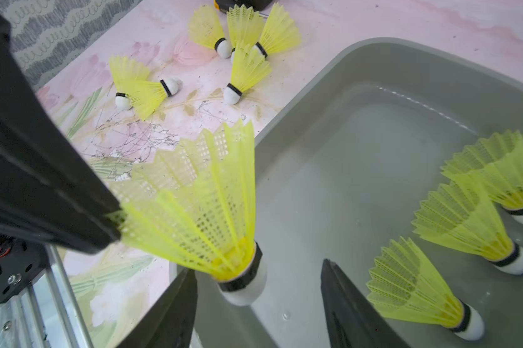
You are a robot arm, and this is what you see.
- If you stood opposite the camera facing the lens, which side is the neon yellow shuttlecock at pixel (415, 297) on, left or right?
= left
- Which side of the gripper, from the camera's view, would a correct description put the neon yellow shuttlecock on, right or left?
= right
